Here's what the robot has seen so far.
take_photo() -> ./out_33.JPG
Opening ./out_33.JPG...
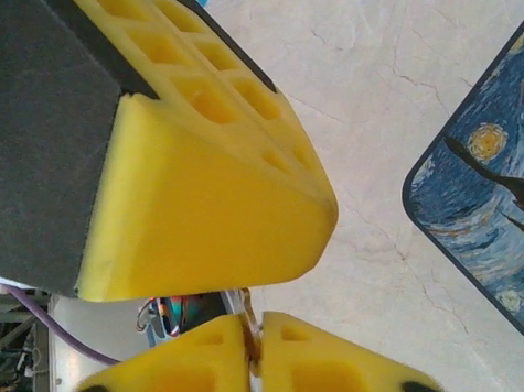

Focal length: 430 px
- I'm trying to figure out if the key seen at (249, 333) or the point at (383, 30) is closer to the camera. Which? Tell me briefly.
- the key seen at (249, 333)
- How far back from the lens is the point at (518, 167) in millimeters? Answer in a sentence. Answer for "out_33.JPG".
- Its depth is about 143 mm.
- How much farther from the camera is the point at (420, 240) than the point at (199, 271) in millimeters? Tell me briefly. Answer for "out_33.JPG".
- by 184 mm
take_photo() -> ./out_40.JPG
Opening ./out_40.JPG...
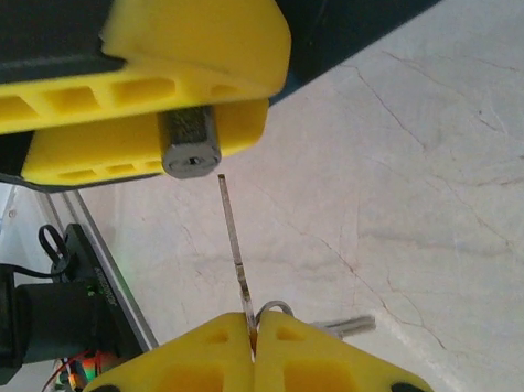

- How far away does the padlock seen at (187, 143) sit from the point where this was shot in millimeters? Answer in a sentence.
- It's roughly 89 mm from the lens.
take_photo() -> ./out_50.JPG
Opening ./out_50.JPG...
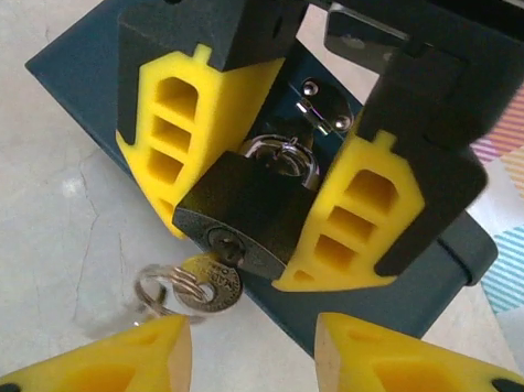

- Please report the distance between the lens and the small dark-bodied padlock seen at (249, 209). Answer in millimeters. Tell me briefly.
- Roughly 111 mm from the viewpoint.
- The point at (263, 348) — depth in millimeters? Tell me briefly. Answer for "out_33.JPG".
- Estimated at 76 mm.
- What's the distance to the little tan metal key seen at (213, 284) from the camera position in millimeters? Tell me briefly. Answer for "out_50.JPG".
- Somewhere near 110 mm.
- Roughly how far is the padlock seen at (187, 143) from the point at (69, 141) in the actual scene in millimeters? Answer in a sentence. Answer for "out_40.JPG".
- It's about 39 mm.
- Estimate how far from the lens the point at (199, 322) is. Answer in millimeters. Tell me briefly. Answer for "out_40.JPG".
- 293 mm.
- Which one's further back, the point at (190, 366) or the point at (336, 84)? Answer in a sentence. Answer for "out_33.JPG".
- The point at (336, 84), it's more distant.
